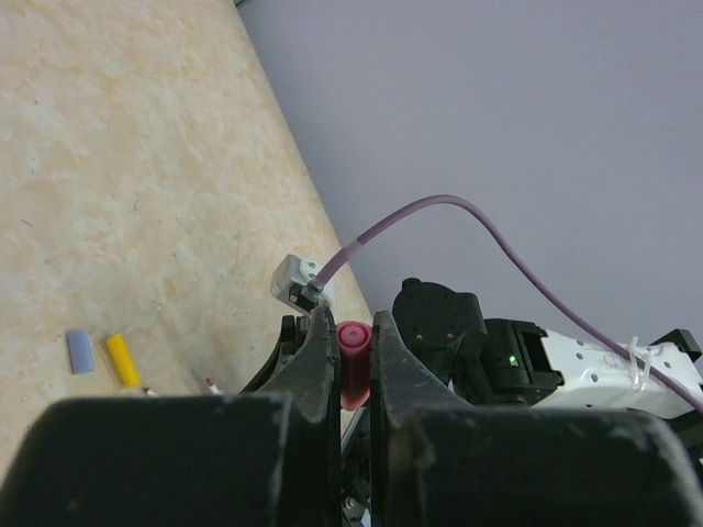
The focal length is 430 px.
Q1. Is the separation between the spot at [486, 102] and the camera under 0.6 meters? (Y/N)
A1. N

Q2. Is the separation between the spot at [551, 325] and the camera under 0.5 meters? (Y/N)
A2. N

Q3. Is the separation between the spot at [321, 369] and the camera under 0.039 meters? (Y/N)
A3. N

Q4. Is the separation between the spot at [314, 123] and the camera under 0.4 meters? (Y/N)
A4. N

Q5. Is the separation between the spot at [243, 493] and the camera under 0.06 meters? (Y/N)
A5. Y

